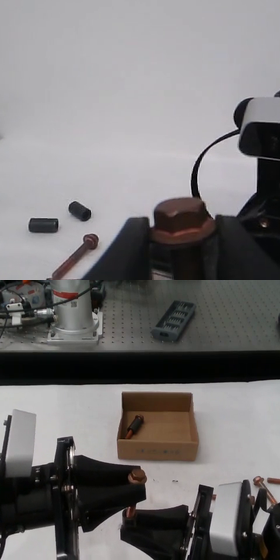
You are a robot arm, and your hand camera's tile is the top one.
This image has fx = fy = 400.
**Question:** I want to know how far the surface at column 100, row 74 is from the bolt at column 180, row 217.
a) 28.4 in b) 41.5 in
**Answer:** a) 28.4 in

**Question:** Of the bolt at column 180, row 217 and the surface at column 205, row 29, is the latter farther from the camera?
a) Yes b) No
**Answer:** a) Yes

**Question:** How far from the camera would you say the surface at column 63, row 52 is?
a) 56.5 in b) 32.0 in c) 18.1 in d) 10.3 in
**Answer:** b) 32.0 in

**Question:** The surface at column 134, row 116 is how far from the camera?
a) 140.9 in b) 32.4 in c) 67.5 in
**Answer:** b) 32.4 in

